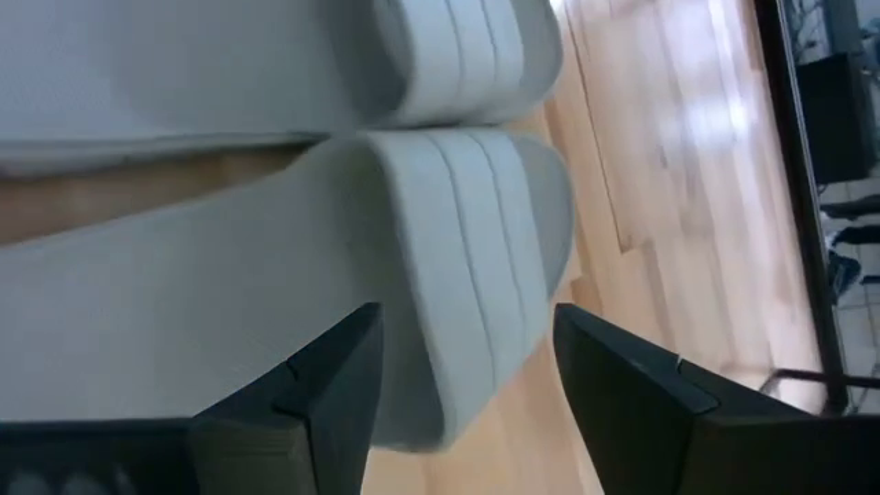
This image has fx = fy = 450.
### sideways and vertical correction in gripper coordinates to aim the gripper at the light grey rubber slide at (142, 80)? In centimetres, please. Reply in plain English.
The sideways and vertical offset from the gripper's axis to the light grey rubber slide at (142, 80) is 10.3 cm to the left and 5.6 cm up.

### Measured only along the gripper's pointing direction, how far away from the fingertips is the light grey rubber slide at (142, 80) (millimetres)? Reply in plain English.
The axial distance from the jaws to the light grey rubber slide at (142, 80) is 51 mm.

